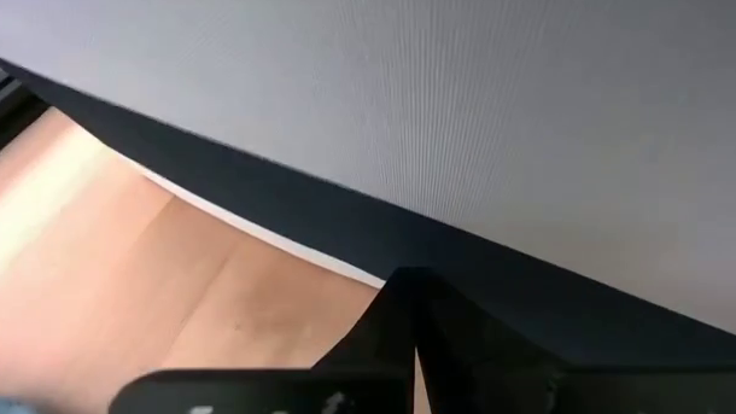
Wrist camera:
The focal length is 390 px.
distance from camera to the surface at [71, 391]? around 14.9 cm
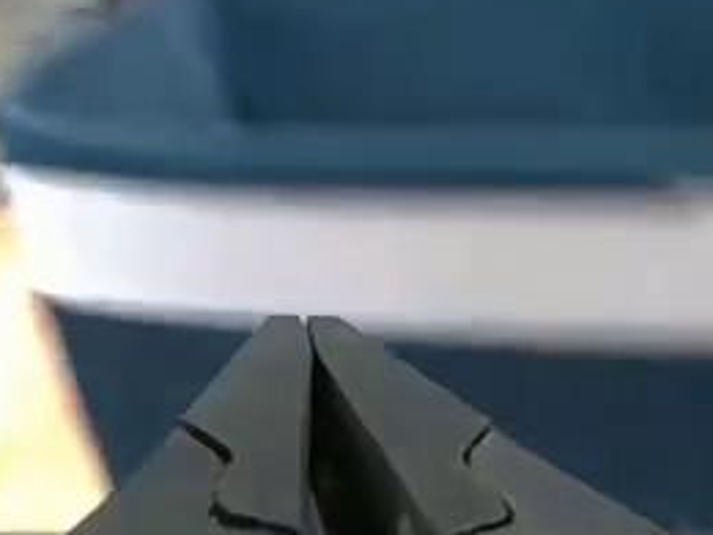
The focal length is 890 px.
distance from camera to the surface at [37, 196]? around 15.4 cm
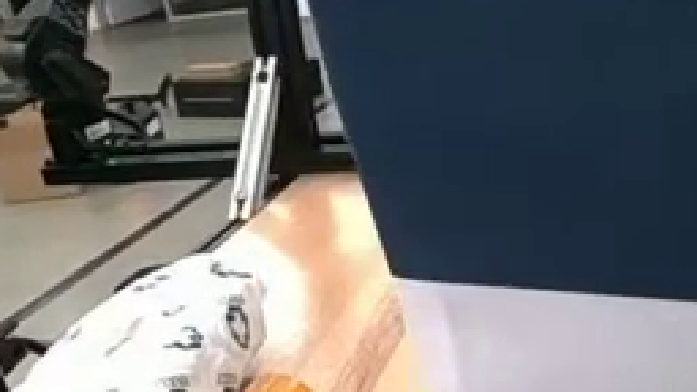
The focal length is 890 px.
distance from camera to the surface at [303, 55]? around 77.8 cm
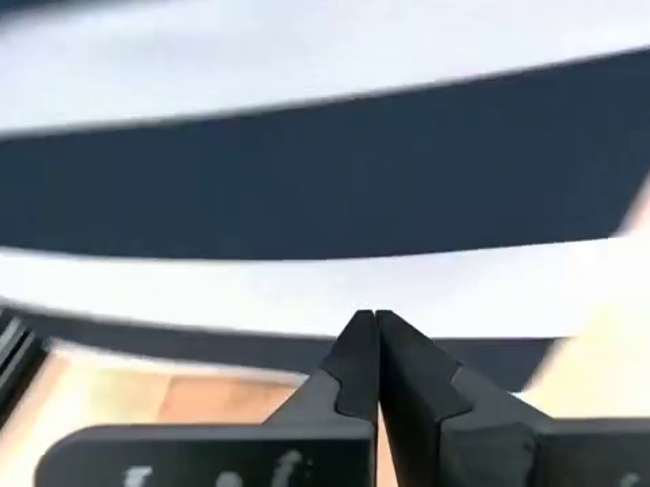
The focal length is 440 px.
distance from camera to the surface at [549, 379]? around 25.5 cm
